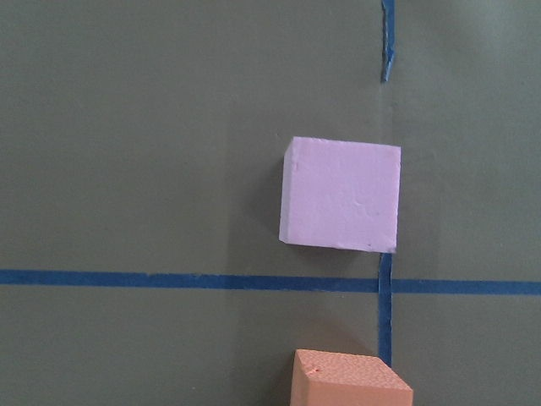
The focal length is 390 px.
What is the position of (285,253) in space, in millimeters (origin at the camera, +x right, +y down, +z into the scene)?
(10, 33, 272)

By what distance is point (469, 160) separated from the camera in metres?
0.284

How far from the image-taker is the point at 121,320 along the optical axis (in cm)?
26.4

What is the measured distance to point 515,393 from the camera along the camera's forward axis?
27.5cm

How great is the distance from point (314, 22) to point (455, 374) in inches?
10.52

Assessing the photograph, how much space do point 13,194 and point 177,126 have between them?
0.119 m

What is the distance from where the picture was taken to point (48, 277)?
262 mm

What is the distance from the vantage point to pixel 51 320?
261 mm

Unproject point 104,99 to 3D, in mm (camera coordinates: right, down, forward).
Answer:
(-115, -73, 270)

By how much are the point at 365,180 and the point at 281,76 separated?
0.358ft

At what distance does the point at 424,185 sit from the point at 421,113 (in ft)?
0.171

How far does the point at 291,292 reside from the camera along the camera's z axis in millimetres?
271

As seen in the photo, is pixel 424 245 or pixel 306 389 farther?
pixel 424 245

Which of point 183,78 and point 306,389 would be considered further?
point 183,78

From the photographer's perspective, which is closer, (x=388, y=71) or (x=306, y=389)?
(x=306, y=389)

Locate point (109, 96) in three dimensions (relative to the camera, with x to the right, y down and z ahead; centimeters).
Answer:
(-11.1, -7.5, 27.1)

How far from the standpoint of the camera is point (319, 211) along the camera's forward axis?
21.5 centimetres

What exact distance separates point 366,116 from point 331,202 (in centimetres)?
9.7

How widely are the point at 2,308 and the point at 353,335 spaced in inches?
9.32

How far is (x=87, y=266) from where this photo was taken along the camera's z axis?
264 mm

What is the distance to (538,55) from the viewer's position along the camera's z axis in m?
0.292
